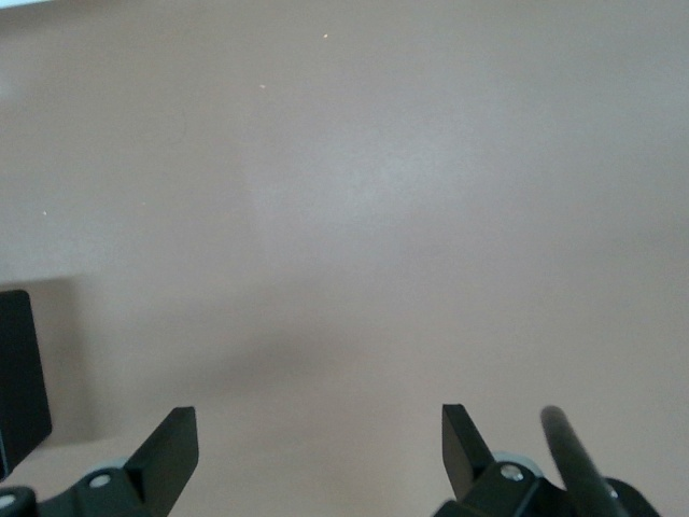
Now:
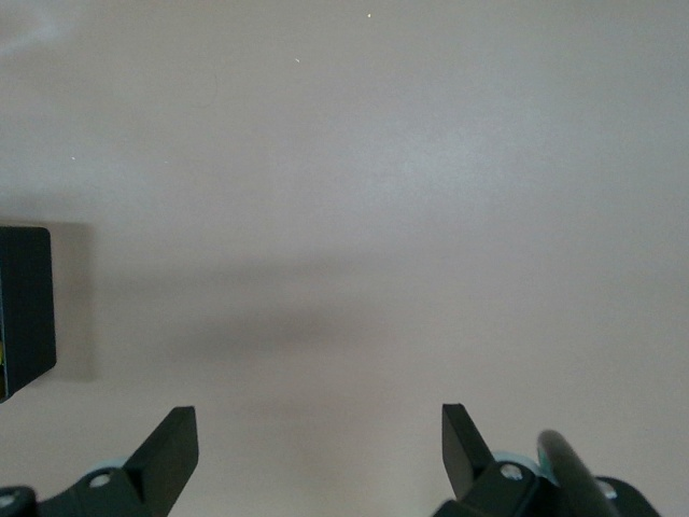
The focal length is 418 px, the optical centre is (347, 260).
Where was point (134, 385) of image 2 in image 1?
[140, 436]
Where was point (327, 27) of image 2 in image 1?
[287, 51]
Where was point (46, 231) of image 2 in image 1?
[25, 292]
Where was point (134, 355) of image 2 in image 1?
[136, 406]
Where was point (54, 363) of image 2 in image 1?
[50, 429]
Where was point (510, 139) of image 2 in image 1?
[475, 134]
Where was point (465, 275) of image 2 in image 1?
[455, 268]
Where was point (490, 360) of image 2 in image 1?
[491, 345]
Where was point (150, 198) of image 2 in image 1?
[132, 242]
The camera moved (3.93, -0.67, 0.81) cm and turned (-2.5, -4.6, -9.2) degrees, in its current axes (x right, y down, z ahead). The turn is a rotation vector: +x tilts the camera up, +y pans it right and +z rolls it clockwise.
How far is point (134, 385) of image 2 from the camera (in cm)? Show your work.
Same point in image 1: (140, 436)
Lens distortion: small
With the camera's turn undone = (140, 436) rotated by (2.5, 4.6, 9.2) degrees = (161, 378)
Disparity in x = 161 - 134 = 27 px
Pixels from centre = 161 - 347 = -186 px
Depth = (focal length · move right - pixels from centre · move ahead) / disparity = (418 · 3.93 - (-186) · 0.81) / 27 = (1642.74 - (-150.66)) / 27 = 1793.4 / 27 = 66.4 cm
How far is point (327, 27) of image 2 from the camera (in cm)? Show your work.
Same point in image 1: (287, 51)
Lens distortion: small
With the camera's turn undone = (287, 51) rotated by (2.5, 4.6, 9.2) degrees = (356, 24)
Disparity in x = 356 - 327 = 29 px
Pixels from centre = 356 - 347 = 9 px
Depth = (focal length · move right - pixels from centre · move ahead) / disparity = (418 · 3.93 - 9 · 0.81) / 29 = (1642.74 - 7.29) / 29 = 1635.45 / 29 = 56.4 cm
